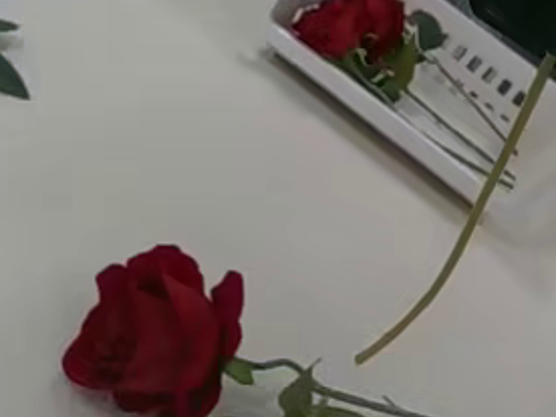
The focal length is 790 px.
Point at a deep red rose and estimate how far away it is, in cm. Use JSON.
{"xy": [152, 335], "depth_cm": 37.0}
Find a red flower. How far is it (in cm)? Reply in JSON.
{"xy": [377, 21], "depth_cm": 87.1}
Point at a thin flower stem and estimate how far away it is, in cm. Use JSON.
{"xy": [383, 405], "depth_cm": 50.9}
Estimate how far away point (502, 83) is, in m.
1.023
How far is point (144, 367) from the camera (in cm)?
37.1
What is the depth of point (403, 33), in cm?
90.2
